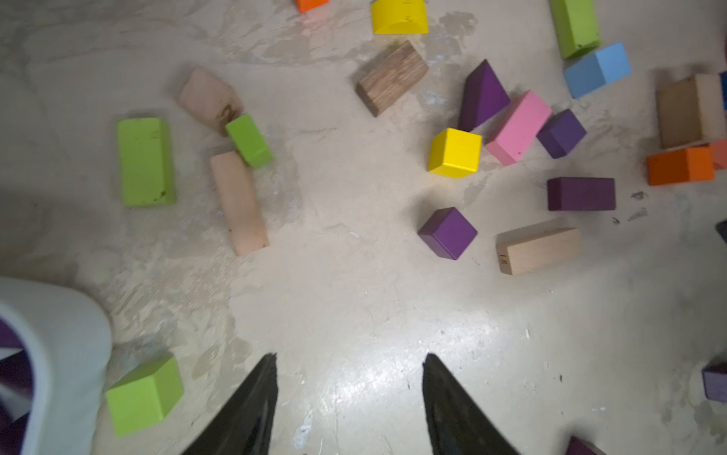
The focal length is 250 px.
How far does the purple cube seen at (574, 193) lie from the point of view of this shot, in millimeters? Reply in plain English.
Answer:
The camera is separated from the purple cube seen at (574, 193) by 236 millimeters.
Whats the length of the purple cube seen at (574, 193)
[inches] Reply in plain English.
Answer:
The span of the purple cube seen at (574, 193) along its longest direction is 2.5 inches.
